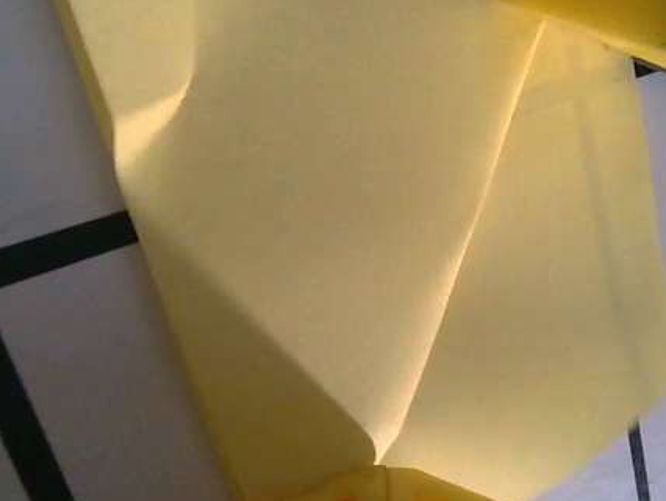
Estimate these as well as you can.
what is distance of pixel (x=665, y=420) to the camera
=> about 13.1 cm
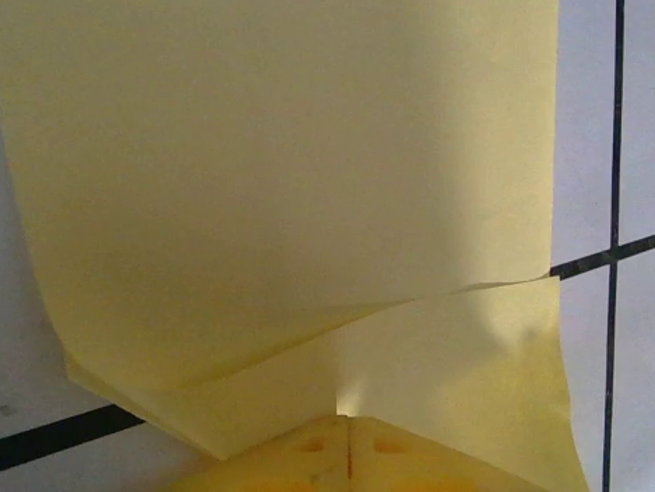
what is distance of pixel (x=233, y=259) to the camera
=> about 8.0 cm
